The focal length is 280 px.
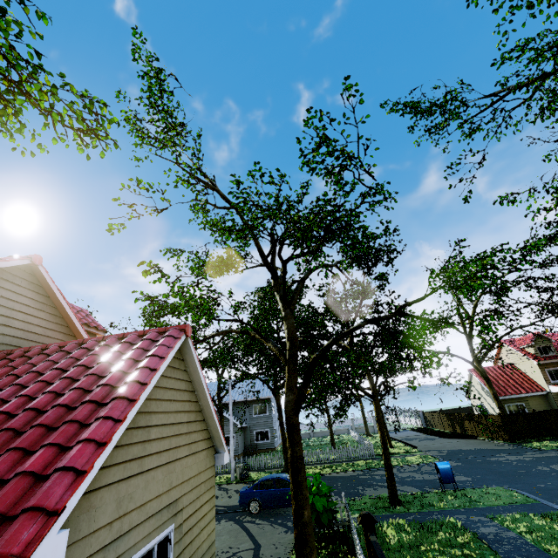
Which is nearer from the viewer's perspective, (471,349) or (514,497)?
(514,497)

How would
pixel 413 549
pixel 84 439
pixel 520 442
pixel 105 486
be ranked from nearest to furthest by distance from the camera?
pixel 84 439
pixel 105 486
pixel 413 549
pixel 520 442

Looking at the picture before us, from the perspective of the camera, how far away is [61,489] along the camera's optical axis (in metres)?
3.36

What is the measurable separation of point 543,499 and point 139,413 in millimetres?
17022

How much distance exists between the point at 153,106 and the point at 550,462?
91.7 ft

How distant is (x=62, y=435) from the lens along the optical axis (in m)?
4.16

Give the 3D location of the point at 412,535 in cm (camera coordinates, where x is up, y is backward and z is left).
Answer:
(-869, -944, -453)

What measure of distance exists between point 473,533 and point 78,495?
1232 cm

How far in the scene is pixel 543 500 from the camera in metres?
11.9

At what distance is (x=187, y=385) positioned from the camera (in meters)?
7.50

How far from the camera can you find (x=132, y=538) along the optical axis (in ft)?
15.1

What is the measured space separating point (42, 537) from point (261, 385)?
3877 centimetres

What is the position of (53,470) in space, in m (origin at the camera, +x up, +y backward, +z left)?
(-2.48, -3.62, 2.92)

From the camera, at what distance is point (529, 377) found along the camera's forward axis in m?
32.1

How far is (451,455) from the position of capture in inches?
877

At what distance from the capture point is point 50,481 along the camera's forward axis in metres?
3.45

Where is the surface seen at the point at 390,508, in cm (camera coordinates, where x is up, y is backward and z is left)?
(-1053, -1279, -510)

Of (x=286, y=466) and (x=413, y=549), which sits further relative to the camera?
(x=286, y=466)

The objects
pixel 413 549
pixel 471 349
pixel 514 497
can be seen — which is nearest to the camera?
pixel 413 549

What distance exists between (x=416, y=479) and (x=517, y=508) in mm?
6418

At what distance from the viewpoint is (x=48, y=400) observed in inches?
201

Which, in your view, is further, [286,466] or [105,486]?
[286,466]

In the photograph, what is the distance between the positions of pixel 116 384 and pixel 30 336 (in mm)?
5592
